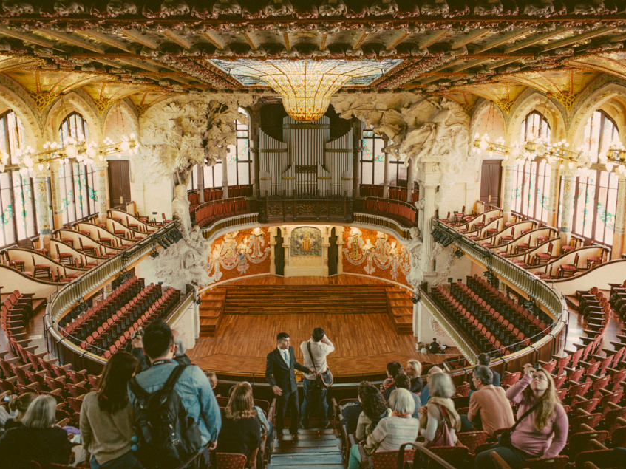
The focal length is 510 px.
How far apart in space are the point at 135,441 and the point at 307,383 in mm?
4580

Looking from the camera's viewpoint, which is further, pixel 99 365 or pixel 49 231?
pixel 49 231

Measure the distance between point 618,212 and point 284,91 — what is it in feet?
44.3

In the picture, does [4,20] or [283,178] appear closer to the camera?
[4,20]

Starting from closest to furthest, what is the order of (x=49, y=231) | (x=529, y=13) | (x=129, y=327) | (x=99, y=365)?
(x=529, y=13)
(x=99, y=365)
(x=129, y=327)
(x=49, y=231)

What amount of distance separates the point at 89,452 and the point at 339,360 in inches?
576

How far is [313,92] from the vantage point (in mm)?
9524

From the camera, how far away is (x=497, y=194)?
86.6ft

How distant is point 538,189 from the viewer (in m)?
22.4

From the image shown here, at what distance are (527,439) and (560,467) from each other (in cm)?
30

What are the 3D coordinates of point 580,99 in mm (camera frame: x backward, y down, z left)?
(-14836, -3984, -7880)

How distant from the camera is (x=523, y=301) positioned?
14839mm

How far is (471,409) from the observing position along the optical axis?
493cm

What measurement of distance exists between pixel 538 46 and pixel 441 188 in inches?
457

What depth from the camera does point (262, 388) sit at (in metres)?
9.53

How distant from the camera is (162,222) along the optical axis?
776 inches

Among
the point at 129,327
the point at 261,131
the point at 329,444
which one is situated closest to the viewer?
the point at 329,444

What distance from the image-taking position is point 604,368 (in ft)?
27.6

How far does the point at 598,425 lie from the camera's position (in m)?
6.45

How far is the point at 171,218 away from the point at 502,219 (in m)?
13.2

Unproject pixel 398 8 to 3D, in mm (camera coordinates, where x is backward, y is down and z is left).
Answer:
(-4160, -1860, -705)

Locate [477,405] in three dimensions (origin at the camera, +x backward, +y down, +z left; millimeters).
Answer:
(-4866, 1645, -1581)

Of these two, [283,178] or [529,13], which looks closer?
[529,13]
